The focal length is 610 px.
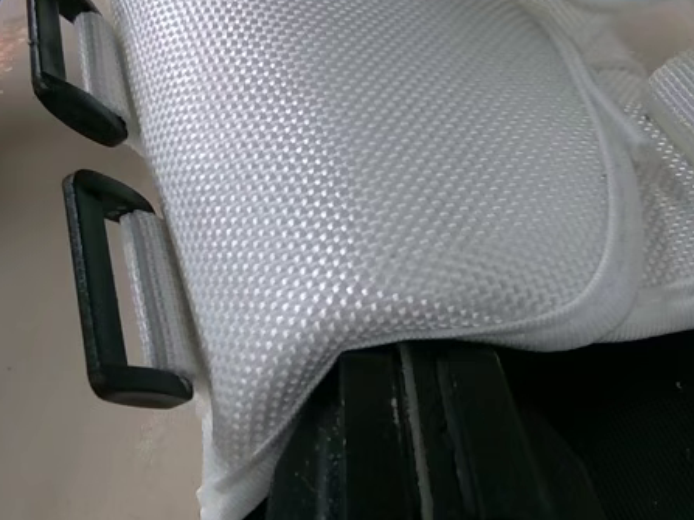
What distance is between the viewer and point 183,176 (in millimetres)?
90

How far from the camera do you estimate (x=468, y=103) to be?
9.4cm

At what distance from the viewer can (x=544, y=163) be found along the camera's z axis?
0.293 ft

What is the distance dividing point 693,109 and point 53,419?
0.135 metres

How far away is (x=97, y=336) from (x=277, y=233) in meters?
0.024

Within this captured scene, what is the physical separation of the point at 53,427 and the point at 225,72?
0.080 metres

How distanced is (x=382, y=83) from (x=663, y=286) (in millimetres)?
51

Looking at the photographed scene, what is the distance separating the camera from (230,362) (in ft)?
0.241

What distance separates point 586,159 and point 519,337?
3.6 centimetres

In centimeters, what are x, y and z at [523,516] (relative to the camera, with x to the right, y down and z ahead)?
(1.6, 2.3, 5.4)

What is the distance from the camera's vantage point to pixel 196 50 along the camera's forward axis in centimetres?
9.7

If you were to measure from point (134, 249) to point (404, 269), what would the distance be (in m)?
0.041

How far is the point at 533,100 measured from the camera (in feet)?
0.328

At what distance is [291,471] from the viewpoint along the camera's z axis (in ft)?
0.208

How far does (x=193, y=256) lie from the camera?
8.4 cm

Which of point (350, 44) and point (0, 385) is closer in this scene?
point (350, 44)

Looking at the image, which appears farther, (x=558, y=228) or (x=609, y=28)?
(x=609, y=28)

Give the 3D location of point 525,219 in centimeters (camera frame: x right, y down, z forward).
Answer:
(2.3, -0.5, 8.0)

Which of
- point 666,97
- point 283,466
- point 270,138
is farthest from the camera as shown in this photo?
point 666,97

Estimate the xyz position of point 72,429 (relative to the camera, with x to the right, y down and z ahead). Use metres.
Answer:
(-0.055, 0.034, 0.121)

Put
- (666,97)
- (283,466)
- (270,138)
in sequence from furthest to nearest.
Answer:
(666,97) > (270,138) > (283,466)

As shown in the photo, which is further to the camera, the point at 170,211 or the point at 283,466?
the point at 170,211

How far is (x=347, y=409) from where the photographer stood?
0.062 metres
